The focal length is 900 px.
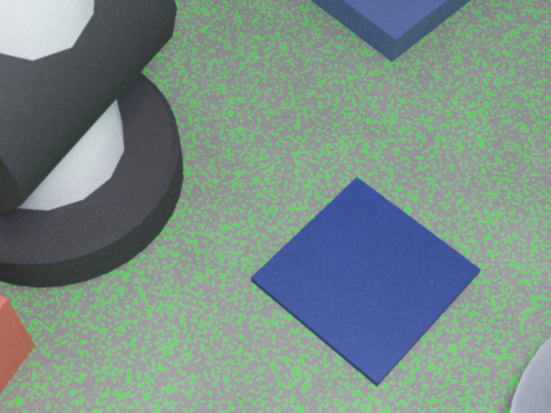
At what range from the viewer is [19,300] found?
1.605 ft

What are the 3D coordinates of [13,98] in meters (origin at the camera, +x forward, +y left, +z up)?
(0.372, 0.107, 0.044)

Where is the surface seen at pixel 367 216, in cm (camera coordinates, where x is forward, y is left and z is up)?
(51.1, -5.2, -0.6)

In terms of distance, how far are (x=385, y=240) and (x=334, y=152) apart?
6.8 cm

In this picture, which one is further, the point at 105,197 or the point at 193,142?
the point at 193,142

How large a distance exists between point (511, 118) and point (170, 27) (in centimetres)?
22.6

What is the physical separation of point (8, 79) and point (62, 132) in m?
0.038

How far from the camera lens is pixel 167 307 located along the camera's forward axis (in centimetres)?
48.7

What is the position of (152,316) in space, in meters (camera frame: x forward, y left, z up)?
(0.484, 0.066, -0.059)

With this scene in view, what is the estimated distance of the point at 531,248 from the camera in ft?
1.658

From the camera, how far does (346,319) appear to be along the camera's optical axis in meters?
0.478

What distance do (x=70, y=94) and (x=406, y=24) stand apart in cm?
24.8

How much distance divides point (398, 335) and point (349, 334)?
0.026 m

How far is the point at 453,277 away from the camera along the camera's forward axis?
49.1 cm

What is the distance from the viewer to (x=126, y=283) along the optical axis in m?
0.494

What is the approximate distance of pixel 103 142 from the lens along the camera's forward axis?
1.525ft

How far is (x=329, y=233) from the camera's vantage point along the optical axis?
50.5 cm

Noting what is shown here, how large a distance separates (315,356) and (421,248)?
87 mm

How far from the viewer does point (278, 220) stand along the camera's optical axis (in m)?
0.515
